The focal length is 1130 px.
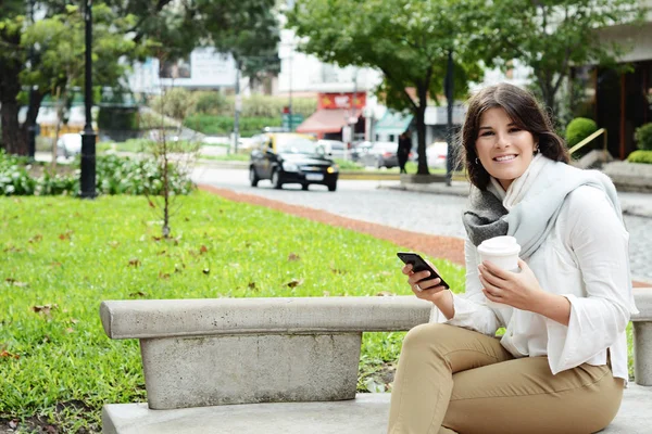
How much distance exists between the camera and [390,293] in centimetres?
715

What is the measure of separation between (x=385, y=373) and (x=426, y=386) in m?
2.17

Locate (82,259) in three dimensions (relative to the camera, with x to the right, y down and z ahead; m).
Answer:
(-1.96, 0.34, 9.02)

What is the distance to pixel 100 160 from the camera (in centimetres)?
2227

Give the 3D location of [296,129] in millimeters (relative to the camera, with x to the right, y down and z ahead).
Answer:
(-1982, -5802, 74688)

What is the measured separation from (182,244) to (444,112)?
129 ft

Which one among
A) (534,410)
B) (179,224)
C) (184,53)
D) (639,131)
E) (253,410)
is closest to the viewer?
(534,410)

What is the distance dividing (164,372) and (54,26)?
966 inches

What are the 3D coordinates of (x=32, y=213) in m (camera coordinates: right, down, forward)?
(-3.73, -0.05, 14.30)

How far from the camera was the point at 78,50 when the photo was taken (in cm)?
2694

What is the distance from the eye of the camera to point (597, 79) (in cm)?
3266

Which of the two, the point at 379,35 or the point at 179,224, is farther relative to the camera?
the point at 379,35

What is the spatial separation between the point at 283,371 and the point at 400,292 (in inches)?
128

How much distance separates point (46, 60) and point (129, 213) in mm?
14272

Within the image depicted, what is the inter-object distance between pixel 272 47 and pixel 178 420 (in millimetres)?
34449

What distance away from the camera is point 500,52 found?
2631 centimetres

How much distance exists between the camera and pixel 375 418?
399 cm

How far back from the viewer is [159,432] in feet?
12.4

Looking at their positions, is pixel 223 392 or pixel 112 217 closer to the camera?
pixel 223 392

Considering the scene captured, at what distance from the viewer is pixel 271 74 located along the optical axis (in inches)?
3009

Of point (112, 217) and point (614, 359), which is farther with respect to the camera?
point (112, 217)

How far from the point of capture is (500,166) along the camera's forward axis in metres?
3.39

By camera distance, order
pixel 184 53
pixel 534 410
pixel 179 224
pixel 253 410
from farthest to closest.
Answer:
pixel 184 53 > pixel 179 224 > pixel 253 410 > pixel 534 410
